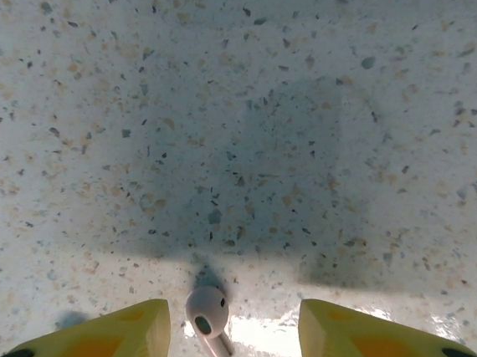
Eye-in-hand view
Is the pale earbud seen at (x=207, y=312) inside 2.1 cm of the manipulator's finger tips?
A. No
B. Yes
B

